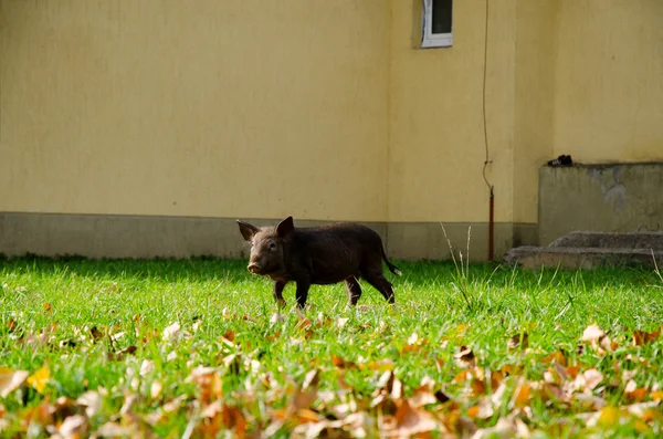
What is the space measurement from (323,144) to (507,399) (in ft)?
68.3

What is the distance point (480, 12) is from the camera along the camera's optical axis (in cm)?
2778

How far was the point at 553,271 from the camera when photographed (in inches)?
915

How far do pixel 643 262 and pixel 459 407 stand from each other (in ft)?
52.0

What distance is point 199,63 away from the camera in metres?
27.8

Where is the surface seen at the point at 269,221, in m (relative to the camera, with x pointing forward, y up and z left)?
(28.16, -0.03, 0.82)

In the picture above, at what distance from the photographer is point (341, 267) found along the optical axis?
15.2 meters

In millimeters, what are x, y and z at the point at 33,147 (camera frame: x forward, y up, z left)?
(27406, 923, 3826)

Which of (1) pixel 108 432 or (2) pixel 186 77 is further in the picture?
(2) pixel 186 77

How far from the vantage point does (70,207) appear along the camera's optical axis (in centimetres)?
2756

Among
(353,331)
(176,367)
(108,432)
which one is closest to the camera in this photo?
(108,432)

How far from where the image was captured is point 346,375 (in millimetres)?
8125

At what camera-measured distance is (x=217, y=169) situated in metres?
28.0

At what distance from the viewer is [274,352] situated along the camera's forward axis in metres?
9.26

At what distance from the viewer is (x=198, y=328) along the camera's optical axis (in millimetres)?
10812

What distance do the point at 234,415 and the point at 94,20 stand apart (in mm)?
20877

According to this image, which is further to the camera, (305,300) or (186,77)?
(186,77)

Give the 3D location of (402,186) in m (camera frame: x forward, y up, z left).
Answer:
(28.84, 0.45, -0.96)

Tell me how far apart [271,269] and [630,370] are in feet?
18.4

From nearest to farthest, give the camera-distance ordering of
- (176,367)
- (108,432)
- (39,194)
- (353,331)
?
(108,432), (176,367), (353,331), (39,194)

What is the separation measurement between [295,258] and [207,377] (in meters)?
6.68

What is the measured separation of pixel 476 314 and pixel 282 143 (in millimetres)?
16043
